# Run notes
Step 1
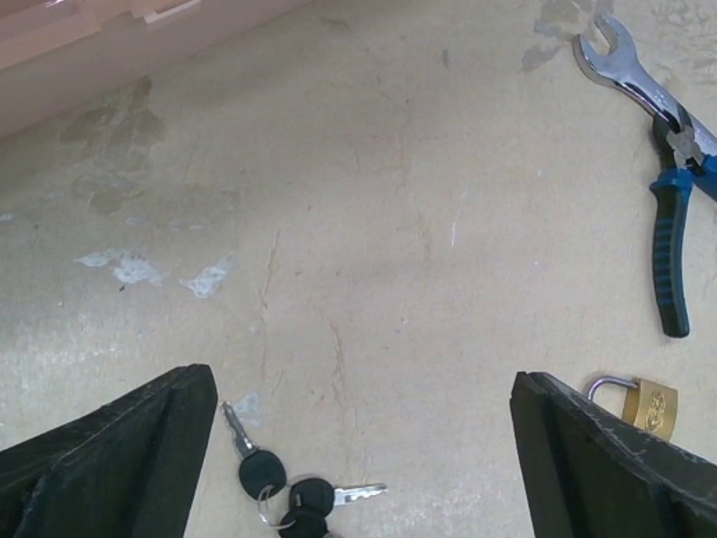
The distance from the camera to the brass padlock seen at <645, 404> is 36.2cm.
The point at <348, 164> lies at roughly 33.9cm from the camera.
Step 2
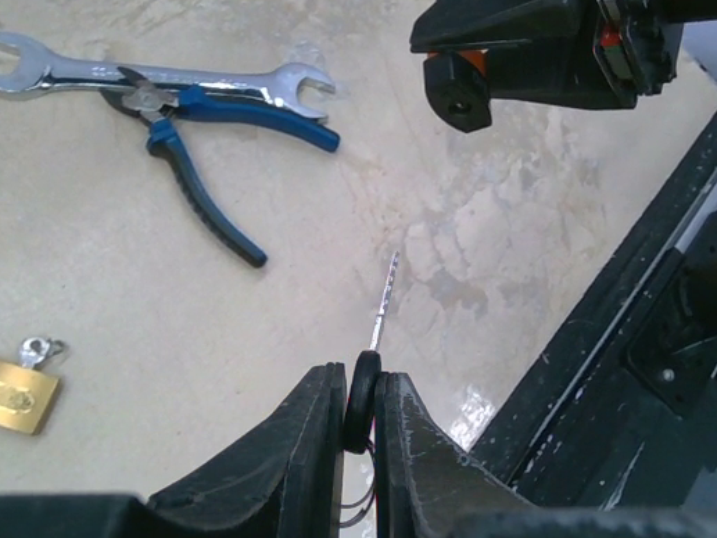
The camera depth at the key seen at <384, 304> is 40.6cm.
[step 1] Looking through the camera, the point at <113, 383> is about 29.6cm away.
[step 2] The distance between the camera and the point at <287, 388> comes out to 36.9cm.
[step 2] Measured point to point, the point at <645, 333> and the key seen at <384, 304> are 21.3cm apart.
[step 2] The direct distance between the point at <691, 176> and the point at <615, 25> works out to 37.9cm.
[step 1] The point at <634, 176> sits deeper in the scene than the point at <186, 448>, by 25.9cm.
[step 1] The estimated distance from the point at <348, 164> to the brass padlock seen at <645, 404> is 23.7cm.
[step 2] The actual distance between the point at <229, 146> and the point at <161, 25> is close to 10.1cm.
